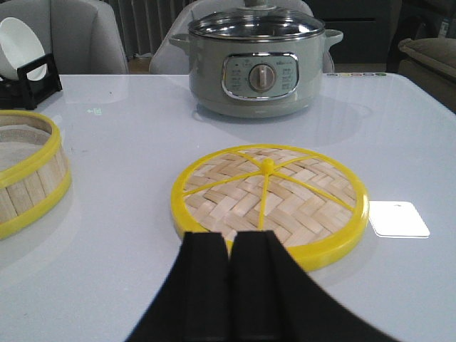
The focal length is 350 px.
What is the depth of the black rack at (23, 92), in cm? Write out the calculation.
Actual span: about 7.6 cm
Edges: (20, 67), (36, 104)
Span in the image = sqrt((36 - 20)^2 + (104 - 67)^2) = 40 px
Depth = focal length * actual span / span in the image = 350 * 7.6 / 40 = 66.5 cm
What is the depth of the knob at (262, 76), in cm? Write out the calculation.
Actual span: about 4.0 cm
Edges: (262, 64), (262, 91)
Span in the image = 91 - 64 = 27 px
Depth = focal length * actual span / span in the image = 350 * 4.0 / 27 = 51.9 cm
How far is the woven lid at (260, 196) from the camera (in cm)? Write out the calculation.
Actual span: about 21.4 cm
Edges: (180, 174), (365, 226)
Span in the image = sqrt((365 - 180)^2 + (226 - 174)^2) = 192 px
Depth = focal length * actual span / span in the image = 350 * 21.4 / 192 = 39.0 cm
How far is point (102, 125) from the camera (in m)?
0.617
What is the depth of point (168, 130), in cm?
59.3
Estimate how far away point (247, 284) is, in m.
0.089
